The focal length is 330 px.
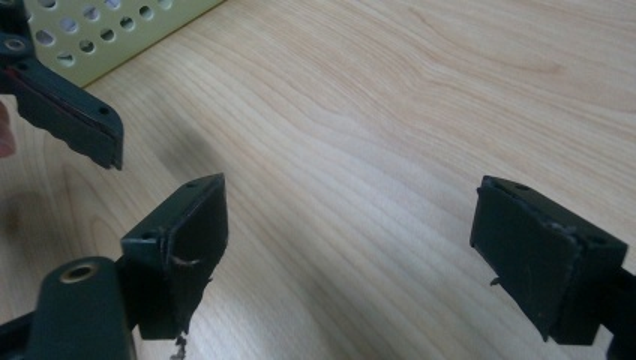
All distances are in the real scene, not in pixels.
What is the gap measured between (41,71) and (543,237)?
0.516 feet

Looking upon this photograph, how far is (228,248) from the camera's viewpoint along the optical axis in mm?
146

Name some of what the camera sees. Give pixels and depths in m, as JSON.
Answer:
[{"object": "basket", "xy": [113, 29], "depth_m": 0.214}]

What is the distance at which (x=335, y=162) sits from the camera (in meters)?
0.161

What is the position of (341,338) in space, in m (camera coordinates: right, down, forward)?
(0.009, 0.058, 0.120)

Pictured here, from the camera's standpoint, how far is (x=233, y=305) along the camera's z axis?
13.2 centimetres

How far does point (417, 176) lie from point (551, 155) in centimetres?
5.9

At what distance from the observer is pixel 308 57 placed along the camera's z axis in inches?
8.11

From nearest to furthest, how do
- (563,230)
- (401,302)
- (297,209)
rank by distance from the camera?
(563,230), (401,302), (297,209)

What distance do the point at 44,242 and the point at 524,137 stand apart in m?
0.240

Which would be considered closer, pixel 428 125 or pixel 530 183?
pixel 530 183

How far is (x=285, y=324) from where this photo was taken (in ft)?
0.411

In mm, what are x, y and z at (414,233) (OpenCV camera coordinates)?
(40, 22, 136)

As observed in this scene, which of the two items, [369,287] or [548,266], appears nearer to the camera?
[548,266]

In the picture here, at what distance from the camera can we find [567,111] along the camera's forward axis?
154 millimetres

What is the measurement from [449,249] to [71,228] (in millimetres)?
182

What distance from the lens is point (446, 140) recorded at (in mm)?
157

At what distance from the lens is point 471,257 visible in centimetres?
12.7
